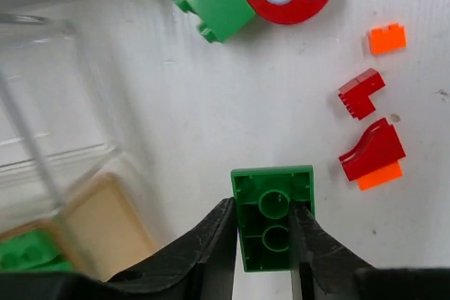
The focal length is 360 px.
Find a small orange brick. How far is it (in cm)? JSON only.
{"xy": [388, 40], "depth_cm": 17.1}
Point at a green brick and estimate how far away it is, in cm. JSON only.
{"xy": [264, 191], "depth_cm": 14.3}
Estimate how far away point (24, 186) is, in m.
0.212
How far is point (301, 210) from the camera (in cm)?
12.9
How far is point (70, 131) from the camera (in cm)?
19.9
